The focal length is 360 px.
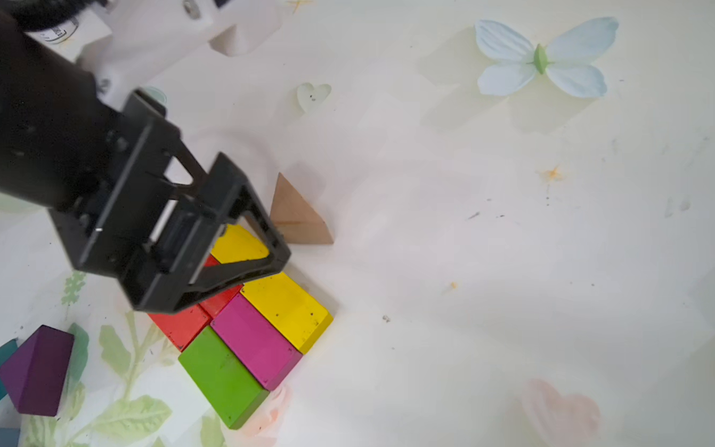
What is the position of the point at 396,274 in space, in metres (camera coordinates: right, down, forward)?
(0.025, 0.034, 0.247)

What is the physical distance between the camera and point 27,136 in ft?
0.398

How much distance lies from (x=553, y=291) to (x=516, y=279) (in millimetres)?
21

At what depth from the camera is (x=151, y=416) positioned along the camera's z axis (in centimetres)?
22.0

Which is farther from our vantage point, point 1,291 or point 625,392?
point 1,291

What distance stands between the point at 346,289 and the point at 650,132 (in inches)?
9.02

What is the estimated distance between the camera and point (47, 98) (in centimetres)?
12.6

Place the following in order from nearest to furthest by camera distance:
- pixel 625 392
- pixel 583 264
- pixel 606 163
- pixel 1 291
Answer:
pixel 625 392 < pixel 583 264 < pixel 606 163 < pixel 1 291

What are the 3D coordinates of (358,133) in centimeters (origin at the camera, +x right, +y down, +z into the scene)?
(-0.1, -6.8, 31.4)

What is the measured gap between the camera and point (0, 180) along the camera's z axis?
0.120 m

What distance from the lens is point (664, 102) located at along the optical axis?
0.282 m

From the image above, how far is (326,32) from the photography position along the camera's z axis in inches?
15.19

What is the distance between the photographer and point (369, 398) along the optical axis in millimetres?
209

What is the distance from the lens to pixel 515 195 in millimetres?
263

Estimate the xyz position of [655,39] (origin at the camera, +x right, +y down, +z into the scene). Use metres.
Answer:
(0.221, -0.126, 0.310)

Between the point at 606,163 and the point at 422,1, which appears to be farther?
the point at 422,1

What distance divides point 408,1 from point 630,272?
300 mm

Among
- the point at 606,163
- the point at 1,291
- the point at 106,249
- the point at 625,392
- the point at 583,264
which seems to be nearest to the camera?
the point at 106,249

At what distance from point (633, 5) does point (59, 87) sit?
40.1 cm

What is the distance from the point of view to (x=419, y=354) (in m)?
0.219

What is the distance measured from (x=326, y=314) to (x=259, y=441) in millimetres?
85

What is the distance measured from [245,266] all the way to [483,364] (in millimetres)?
148

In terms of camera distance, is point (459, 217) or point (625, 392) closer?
point (625, 392)
